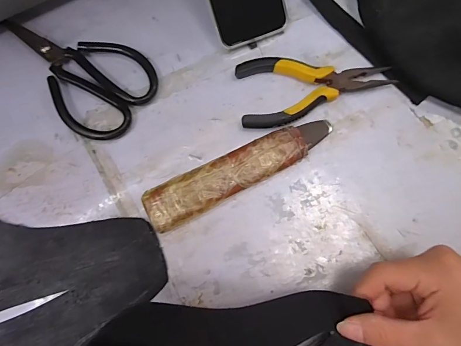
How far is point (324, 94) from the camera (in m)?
0.330
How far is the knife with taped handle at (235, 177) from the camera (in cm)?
32.2
